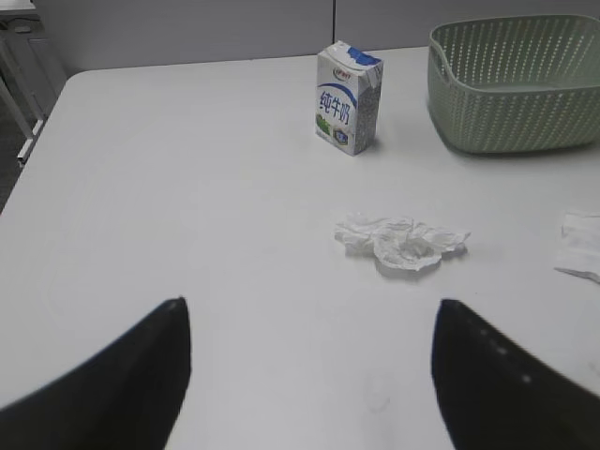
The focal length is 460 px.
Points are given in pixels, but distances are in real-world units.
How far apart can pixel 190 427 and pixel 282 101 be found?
1.364ft

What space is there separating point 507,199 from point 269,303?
27.1cm

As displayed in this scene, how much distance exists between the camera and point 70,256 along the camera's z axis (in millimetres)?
445

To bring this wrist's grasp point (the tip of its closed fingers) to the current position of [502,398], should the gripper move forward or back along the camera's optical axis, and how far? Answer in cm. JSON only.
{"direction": "back", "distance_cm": 3.6}

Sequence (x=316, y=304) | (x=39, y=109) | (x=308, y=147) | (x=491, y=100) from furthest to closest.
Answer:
(x=39, y=109) → (x=308, y=147) → (x=491, y=100) → (x=316, y=304)

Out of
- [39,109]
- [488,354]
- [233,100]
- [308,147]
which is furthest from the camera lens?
[39,109]

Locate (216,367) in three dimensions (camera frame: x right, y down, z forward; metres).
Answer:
(-0.069, 0.123, 0.365)

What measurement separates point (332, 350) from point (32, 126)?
1.720 m

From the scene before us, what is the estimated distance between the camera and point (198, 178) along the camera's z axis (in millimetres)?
516

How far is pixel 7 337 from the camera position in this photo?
388 millimetres

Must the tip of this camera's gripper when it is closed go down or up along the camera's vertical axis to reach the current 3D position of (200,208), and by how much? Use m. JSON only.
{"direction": "up", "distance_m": 0.035}

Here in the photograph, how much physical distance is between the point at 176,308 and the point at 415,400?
28.7cm

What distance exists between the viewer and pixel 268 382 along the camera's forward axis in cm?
35.6

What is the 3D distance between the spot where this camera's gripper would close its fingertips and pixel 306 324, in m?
0.276

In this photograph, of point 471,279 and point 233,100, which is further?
point 233,100

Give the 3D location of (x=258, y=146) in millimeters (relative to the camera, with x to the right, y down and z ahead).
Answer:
(-54, -77, 552)

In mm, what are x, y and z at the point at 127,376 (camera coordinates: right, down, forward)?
(-31, 29, 82)

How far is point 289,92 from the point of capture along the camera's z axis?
0.628 m

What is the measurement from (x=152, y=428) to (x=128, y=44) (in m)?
0.662

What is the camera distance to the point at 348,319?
0.391m

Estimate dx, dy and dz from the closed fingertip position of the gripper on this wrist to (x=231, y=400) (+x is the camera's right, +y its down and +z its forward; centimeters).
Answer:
(-5.6, 11.0, 22.7)

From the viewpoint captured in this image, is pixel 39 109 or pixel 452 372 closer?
pixel 452 372

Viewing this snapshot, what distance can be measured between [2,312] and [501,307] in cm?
43.1

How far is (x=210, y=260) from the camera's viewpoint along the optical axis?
1.437 ft

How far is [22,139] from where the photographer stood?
68.92 inches

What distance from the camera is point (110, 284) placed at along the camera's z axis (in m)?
0.421

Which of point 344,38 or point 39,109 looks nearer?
point 344,38
